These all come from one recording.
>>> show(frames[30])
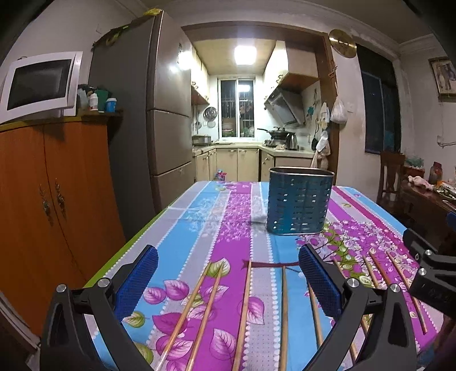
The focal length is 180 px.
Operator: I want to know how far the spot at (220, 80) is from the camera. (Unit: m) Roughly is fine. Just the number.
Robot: 3.2
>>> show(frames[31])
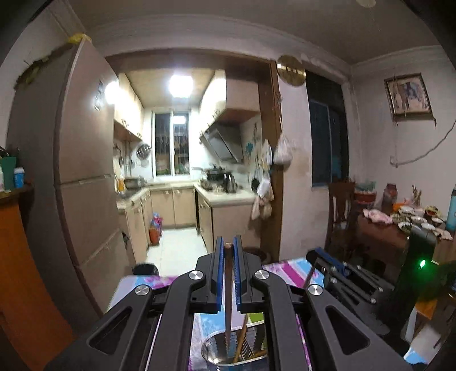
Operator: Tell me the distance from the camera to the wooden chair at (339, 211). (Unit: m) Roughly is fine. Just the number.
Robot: 1.7
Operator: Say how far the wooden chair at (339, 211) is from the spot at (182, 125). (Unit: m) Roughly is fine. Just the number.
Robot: 3.1
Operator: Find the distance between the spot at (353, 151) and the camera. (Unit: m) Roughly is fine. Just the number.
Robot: 1.8
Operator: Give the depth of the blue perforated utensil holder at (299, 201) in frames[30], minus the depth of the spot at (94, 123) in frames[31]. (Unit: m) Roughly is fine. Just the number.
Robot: -0.3
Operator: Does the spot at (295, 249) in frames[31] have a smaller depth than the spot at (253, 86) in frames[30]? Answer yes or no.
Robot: Yes.
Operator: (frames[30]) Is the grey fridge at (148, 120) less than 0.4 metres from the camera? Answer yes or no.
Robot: No.
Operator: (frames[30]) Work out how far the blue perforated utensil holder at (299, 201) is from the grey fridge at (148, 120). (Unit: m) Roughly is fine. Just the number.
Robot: 0.8
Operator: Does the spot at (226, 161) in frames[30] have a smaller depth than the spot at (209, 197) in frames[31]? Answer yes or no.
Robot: No.
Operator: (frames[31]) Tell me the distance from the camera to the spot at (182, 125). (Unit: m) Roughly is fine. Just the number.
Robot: 3.3
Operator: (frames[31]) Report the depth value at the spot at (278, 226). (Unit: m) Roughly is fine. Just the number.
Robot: 1.6
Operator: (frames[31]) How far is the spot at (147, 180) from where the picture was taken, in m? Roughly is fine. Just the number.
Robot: 3.1
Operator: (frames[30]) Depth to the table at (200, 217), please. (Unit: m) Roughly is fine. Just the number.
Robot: 0.5
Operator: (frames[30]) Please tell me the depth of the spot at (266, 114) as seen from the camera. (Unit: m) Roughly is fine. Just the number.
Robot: 3.3
